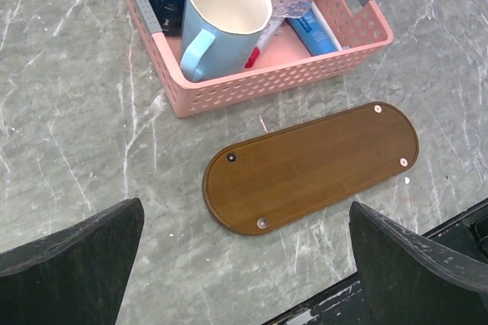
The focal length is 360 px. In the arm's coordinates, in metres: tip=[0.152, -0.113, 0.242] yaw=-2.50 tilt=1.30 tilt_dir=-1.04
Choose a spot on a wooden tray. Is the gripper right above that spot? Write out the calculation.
Wooden tray: at (285, 172)
Going straight down, the gripper lands at: (165, 269)
Offset right in the picture ≈ 0.116 m
Offset up in the picture ≈ 0.107 m
Picture right, in the arm's axes = (cos(yaw), sin(yaw)) = (cos(-2.50), sin(-2.50)) = (-0.801, -0.598)
Picture up, in the arm's axes = (-sin(yaw), cos(yaw)) = (0.598, -0.801)
Move = offset right × picture right + offset up × picture up = 0.116 × (-0.801, -0.598) + 0.107 × (0.598, -0.801) = (-0.029, -0.155) m
New position = tip + move = (0.152, -0.113) + (-0.029, -0.155) = (0.123, -0.268) m
Distance to move = √((-0.029)² + (-0.155)²) = 0.158 m
Lined up (within 0.02 m)? 0.158 ≥ 0.02, so no
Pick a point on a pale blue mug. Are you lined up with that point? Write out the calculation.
Pale blue mug: at (229, 5)
Going straight down, the gripper lands at: (165, 269)
Offset right in the picture ≈ 0.022 m
Offset up in the picture ≈ 0.247 m
Picture right, in the arm's axes = (cos(yaw), sin(yaw)) = (cos(-2.50), sin(-2.50)) = (-0.801, -0.598)
Picture up, in the arm's axes = (-sin(yaw), cos(yaw)) = (0.598, -0.801)
Move = offset right × picture right + offset up × picture up = 0.022 × (-0.801, -0.598) + 0.247 × (0.598, -0.801) = (0.130, -0.211) m
New position = tip + move = (0.152, -0.113) + (0.130, -0.211) = (0.282, -0.324) m
Distance to move = √(0.130² + (-0.211)²) = 0.248 m
Lined up (within 0.02 m)? 0.248 ≥ 0.02, so no
